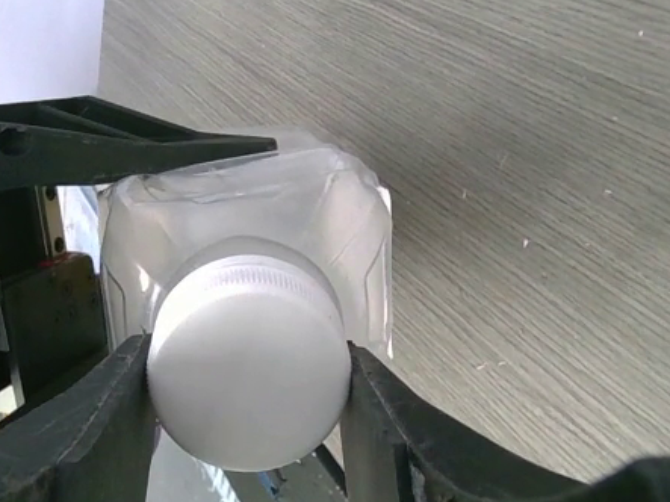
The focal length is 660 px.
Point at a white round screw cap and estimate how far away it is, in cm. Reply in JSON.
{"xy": [247, 354], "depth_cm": 12.9}
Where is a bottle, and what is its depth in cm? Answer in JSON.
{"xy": [247, 239], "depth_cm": 16.0}
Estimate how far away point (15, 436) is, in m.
0.088
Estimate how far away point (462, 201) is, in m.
0.267
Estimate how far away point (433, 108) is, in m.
0.275
